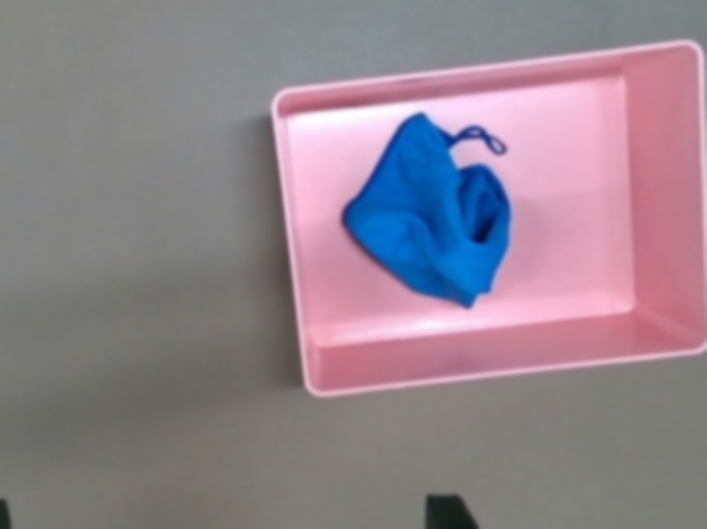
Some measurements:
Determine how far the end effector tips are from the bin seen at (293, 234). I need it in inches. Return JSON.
{"estimate_in": 16.1}
